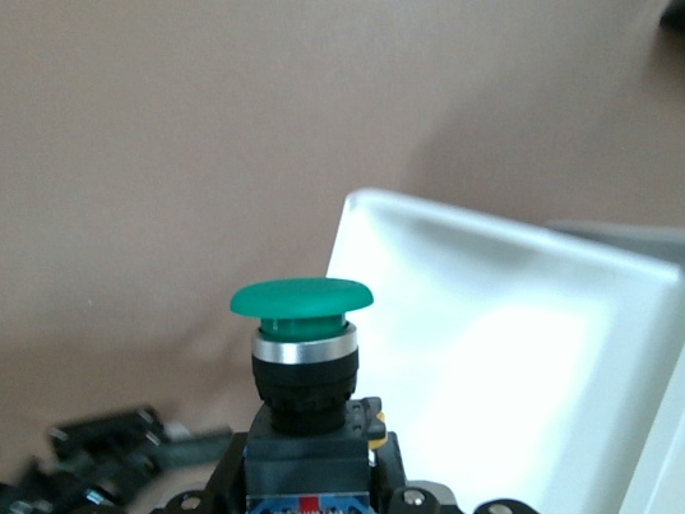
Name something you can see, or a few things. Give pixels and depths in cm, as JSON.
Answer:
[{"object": "button", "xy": [302, 301], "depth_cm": 12.6}]

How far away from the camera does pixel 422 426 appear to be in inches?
12.23

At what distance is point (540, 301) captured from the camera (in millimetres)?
298

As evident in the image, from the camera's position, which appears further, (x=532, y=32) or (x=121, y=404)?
(x=121, y=404)

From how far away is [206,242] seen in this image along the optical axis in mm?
320

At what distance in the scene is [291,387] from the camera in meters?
0.127

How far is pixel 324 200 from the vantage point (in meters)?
0.315

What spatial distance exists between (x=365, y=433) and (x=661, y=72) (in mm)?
296

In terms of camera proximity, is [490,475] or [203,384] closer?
[490,475]

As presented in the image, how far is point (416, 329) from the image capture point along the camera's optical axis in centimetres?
30.7

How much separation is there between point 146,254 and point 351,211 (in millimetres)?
136

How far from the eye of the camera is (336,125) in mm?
308

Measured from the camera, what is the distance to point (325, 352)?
12.6cm

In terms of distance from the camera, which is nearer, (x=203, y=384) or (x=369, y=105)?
(x=369, y=105)

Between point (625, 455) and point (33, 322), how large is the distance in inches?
15.09

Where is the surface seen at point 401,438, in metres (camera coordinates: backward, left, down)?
(-0.311, -0.038, 0.116)

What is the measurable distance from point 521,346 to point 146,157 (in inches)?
10.32

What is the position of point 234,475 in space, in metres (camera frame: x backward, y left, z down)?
(-0.130, 0.029, 0.059)
